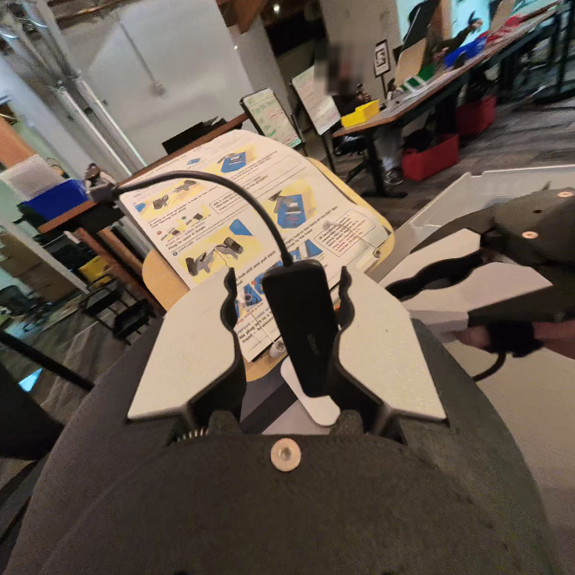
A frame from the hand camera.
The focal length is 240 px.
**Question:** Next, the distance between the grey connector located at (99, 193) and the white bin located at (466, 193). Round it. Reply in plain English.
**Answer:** Best guess: 0.7 meters.

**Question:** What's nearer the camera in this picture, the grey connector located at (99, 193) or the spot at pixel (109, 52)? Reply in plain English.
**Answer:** The nearer one is the grey connector located at (99, 193).

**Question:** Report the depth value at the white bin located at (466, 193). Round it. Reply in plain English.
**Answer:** Depth: 0.6 meters.

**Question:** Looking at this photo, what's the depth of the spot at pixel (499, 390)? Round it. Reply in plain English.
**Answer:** The camera is 0.3 meters from the spot at pixel (499, 390).

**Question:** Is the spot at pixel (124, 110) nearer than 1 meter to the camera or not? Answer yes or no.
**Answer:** no

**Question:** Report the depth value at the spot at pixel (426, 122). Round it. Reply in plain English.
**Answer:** About 2.8 meters.

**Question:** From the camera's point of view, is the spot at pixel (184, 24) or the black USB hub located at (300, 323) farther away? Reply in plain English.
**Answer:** It would be the spot at pixel (184, 24).

